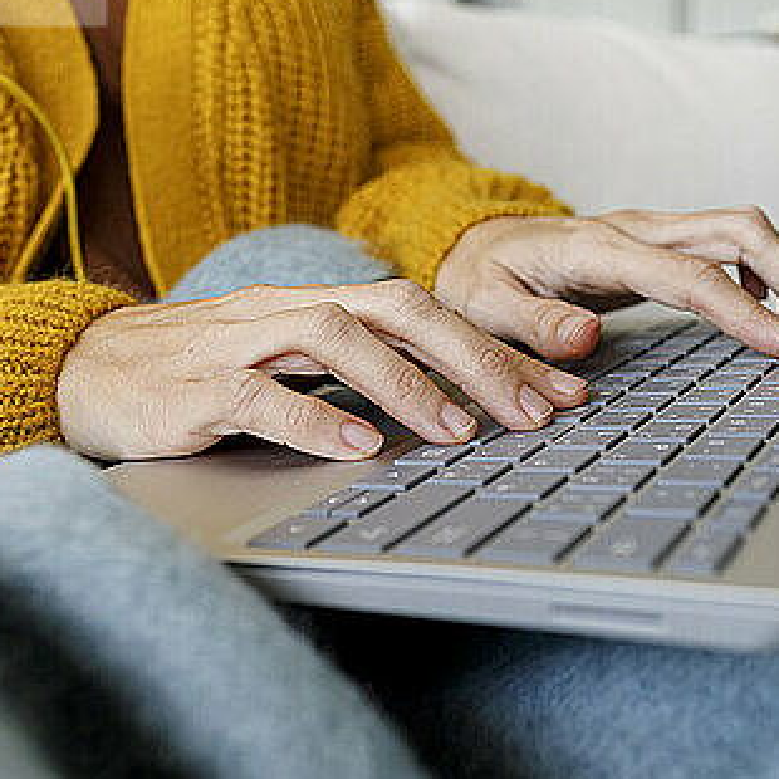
<question>From end to end, how long is the keyboard key at (393, 521)?</question>
<answer>4.4 centimeters</answer>
<question>Tell me the distance from the camera to the laptop keyboard at (609, 463).</question>
<answer>54.0 centimeters</answer>
